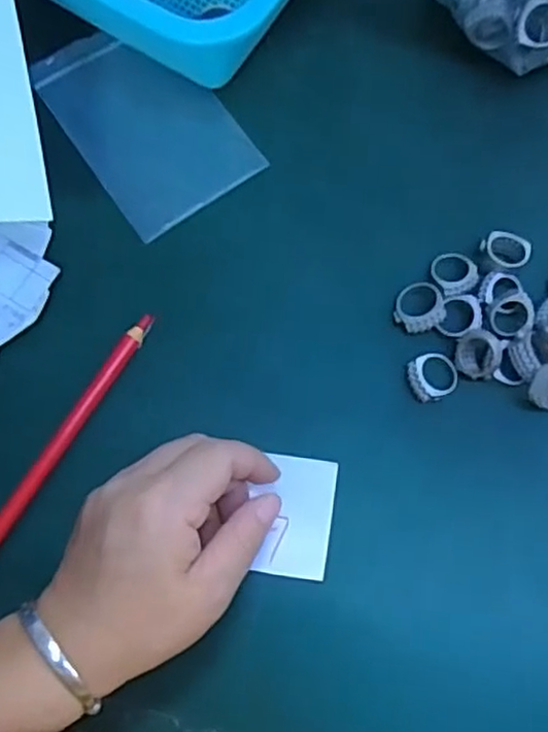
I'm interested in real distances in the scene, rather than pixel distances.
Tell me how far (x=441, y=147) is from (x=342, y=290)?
0.327ft

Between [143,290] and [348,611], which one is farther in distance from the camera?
[143,290]

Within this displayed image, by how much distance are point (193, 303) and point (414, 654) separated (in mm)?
205

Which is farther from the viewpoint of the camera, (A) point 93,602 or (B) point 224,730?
(B) point 224,730

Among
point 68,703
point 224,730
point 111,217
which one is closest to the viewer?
point 68,703

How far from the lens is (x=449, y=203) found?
0.38 meters

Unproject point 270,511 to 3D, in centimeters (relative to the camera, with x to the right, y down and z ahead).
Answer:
(-0.2, 6.5, 30.6)

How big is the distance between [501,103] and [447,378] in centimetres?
16.3

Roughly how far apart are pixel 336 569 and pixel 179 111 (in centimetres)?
25.8

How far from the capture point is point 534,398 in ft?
1.09

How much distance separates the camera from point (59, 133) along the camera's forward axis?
38.5 centimetres

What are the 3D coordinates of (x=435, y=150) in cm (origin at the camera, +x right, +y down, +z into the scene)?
(8.8, -11.6, 38.9)

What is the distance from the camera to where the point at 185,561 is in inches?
10.81

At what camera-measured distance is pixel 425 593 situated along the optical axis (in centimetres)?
32.3

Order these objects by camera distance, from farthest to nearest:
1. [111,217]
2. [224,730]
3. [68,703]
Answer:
[111,217]
[224,730]
[68,703]

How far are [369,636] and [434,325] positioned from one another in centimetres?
15.6

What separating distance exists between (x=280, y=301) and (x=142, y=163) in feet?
0.35

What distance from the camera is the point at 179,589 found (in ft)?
0.88

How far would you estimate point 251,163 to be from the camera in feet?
1.26

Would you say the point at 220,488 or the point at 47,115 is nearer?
the point at 220,488

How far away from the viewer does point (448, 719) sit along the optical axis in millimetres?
304

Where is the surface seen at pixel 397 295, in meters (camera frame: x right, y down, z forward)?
(0.063, -0.036, 0.361)

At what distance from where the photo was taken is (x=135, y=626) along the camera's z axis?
0.27 m
